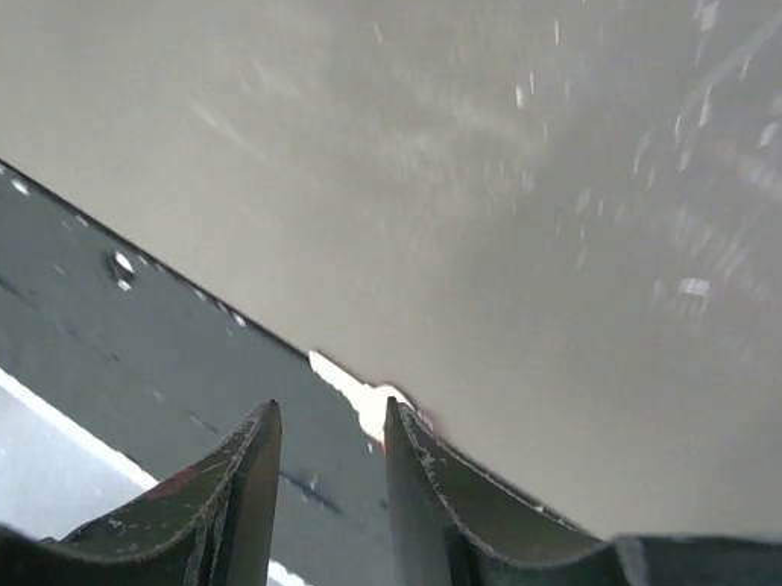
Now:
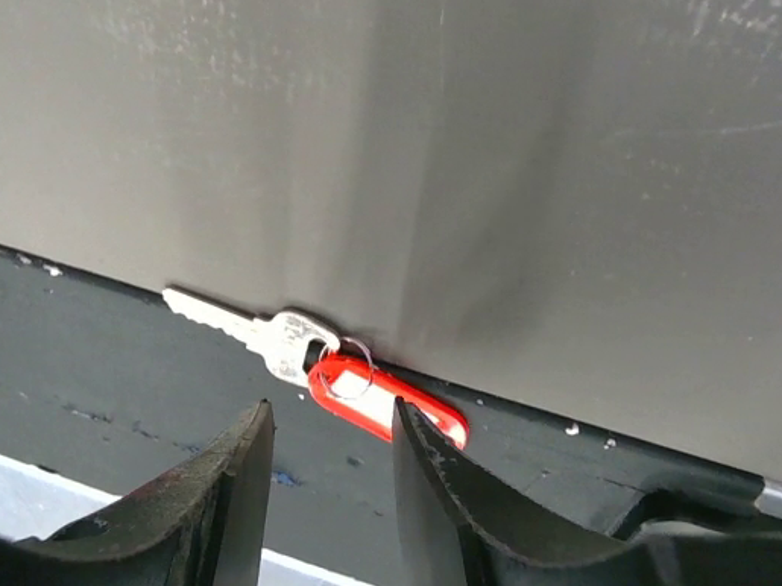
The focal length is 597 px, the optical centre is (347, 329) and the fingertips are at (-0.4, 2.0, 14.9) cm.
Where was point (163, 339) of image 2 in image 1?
[292, 383]
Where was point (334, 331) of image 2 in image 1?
[412, 407]
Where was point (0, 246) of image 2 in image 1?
[209, 295]
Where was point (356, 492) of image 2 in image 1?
[376, 526]
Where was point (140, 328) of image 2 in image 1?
[279, 372]
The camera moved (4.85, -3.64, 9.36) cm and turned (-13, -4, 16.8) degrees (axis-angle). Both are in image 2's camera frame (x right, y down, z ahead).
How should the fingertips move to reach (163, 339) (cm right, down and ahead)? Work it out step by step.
Same point in image 1: (292, 383)
Lens distortion: small
With the camera's turn undone = (292, 383) rotated by (13, 4, -16.8) degrees = (331, 256)
Shift in x = 331 − 163 = 168 px
Pixels from centre = 331 − 347 = -16 px
Depth = (focal length × move right − pixels from centre × move ahead) / shift = (597 × 4.85 − (-16) × 9.36) / 168 = (2895.45 − (-149.76)) / 168 = 3045.21 / 168 = 18.1 cm
Right of the camera = (x − centre x) × depth / focal length = (163 − 347) × 18.1 / 597 = -5.6 cm
Down from the camera = (y − centre y) × depth / focal length = (339 − 329) × 18.1 / 597 = 0.3 cm
From the fingertips = (right, down, depth) − fingertips = (-5.6, 0.3, 18.1) − (-0.4, 2.0, 14.9) = (-5.2, -1.7, 3.2) cm
Between the fingers? no
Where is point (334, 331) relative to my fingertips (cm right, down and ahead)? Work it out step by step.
Same point in image 1: (412, 407)
Lens distortion: small
With the camera's turn undone = (412, 407) rotated by (13, 4, -16.8) degrees = (454, 244)
Shift in x = 454 − 334 = 120 px
Pixels from centre = 454 − 347 = 107 px
Depth = (focal length × move right − pixels from centre × move ahead) / shift = (597 × 4.85 − 107 × 9.36) / 120 = (2895.45 − 1001.52) / 120 = 1893.93 / 120 = 15.8 cm
Right of the camera = (x − centre x) × depth / focal length = (334 − 347) × 15.8 / 597 = -0.3 cm
Down from the camera = (y − centre y) × depth / focal length = (331 − 329) × 15.8 / 597 = 0.1 cm
From the fingertips = (right, down, depth) − fingertips = (-0.3, 0.1, 15.8) − (-0.4, 2.0, 14.9) = (0.1, -1.9, 0.9) cm
Between the fingers? no
